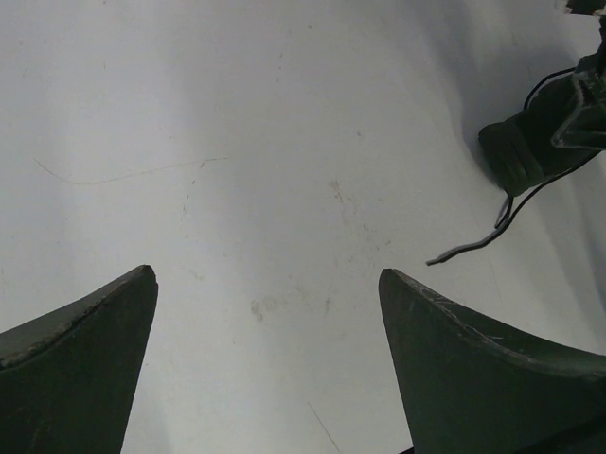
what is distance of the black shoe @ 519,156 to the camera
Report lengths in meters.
0.468 meters.
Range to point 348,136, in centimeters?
44.6 centimeters.
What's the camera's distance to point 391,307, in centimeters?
13.5 centimeters.
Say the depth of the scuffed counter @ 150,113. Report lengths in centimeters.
36.3 centimeters.
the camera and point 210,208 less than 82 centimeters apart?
Yep.
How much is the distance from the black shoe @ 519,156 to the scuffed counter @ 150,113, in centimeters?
39.4 centimeters.
